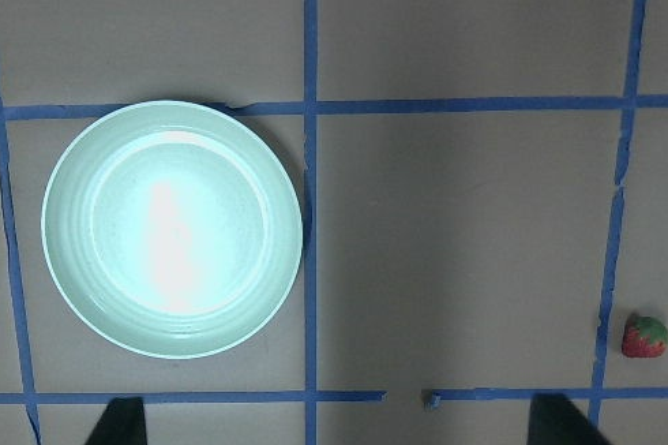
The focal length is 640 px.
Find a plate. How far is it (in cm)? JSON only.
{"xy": [172, 230], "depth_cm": 49.4}
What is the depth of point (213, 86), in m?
0.473
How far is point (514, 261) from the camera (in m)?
0.503
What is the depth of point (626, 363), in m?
0.524
